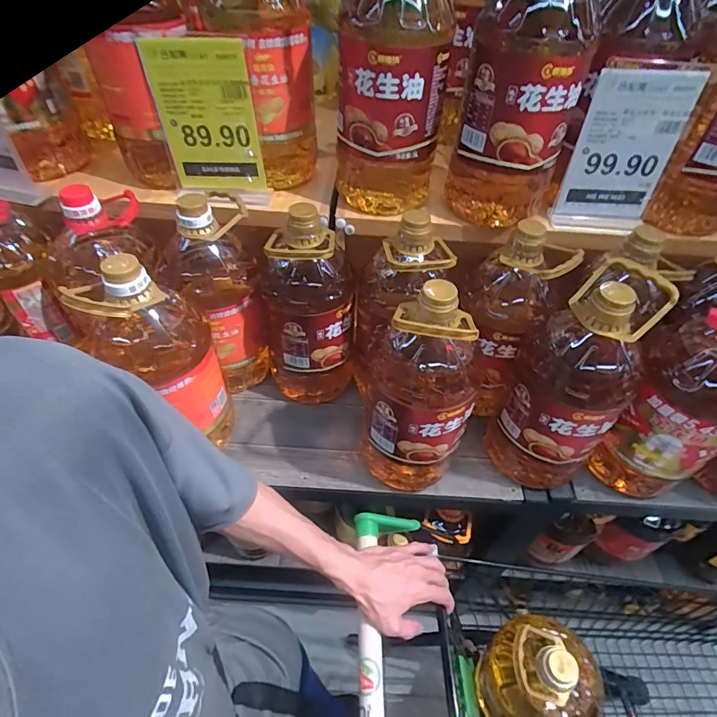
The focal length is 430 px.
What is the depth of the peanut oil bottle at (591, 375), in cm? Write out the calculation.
Opposite edges: (642, 268), (511, 480)
True size ≈ 35.9 cm
Apparent size = sqrt((642 - 511)^2 + (480 - 268)^2) = 249 px
Depth = focal length * true size / apparent size = 430 * 35.9 / 249 = 62.0 cm
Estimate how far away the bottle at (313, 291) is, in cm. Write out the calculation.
Opposite edges: (296, 202), (322, 403)
True size ≈ 33.6 cm
Apparent size = sqrt((322 - 296)^2 + (403 - 202)^2) = 203 px
Depth = focal length * true size / apparent size = 430 * 33.6 / 203 = 71.2 cm
